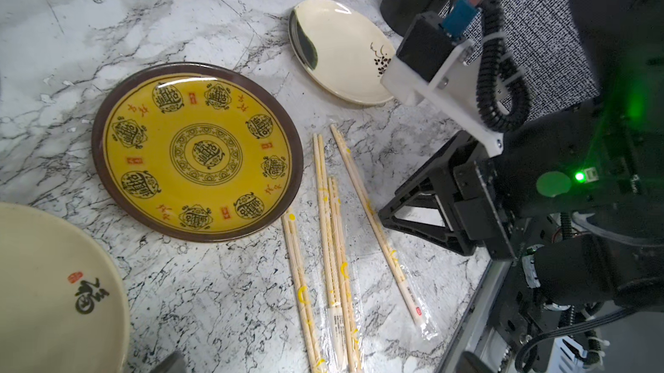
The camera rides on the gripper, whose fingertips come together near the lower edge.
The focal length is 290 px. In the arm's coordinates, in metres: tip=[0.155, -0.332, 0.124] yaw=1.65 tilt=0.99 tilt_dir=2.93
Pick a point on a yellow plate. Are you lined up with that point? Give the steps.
Yellow plate: pixel (199, 152)
Spot straight below the gripper: (247, 360)
Gap right in the image ≈ -0.052 m
Gap up in the image ≈ 0.137 m
Image right, in the arm's axes = (cos(yaw), sin(yaw)) = (cos(1.65), sin(1.65)) = (-0.079, 0.997)
Image up, in the arm's axes = (-sin(yaw), cos(yaw)) = (-0.997, -0.079)
Move = gap right × image right + gap up × image up = -0.052 × (-0.079, 0.997) + 0.137 × (-0.997, -0.079) = (-0.132, -0.063) m
Goal = tip + move = (0.155, -0.332) + (-0.132, -0.063) = (0.023, -0.395) m
Length of the move = √((-0.132)² + (-0.063)²) = 0.146 m
Lined up (within 0.02 m)? 0.146 ≥ 0.02, so no
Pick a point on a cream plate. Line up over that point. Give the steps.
Cream plate: pixel (344, 51)
Spot straight below the gripper: (247, 360)
Gap right in the image ≈ 0.083 m
Gap up in the image ≈ 0.310 m
Image right, in the arm's axes = (cos(yaw), sin(yaw)) = (cos(1.65), sin(1.65)) = (-0.079, 0.997)
Image up, in the arm's axes = (-sin(yaw), cos(yaw)) = (-0.997, -0.079)
Move = gap right × image right + gap up × image up = 0.083 × (-0.079, 0.997) + 0.310 × (-0.997, -0.079) = (-0.316, 0.058) m
Goal = tip + move = (0.155, -0.332) + (-0.316, 0.058) = (-0.161, -0.274) m
Length of the move = √((-0.316)² + 0.058²) = 0.321 m
Lined up to begin with (within 0.02 m)? 0.321 ≥ 0.02, so no
